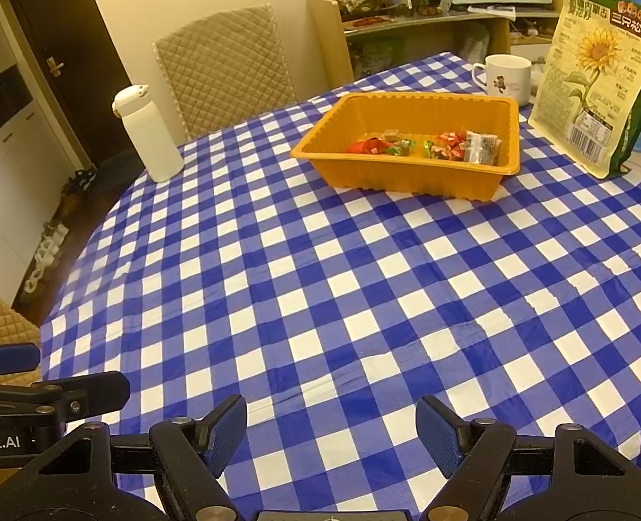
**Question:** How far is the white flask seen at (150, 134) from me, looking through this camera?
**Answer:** roughly 63.1 cm

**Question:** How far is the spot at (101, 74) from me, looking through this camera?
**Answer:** roughly 251.2 cm

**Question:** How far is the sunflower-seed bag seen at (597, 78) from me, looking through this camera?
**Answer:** roughly 40.3 cm

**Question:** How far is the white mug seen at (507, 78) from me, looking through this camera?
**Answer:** roughly 57.3 cm

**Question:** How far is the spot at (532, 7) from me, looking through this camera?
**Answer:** roughly 111.8 cm

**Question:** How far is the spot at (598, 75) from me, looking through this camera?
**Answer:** roughly 39.8 cm

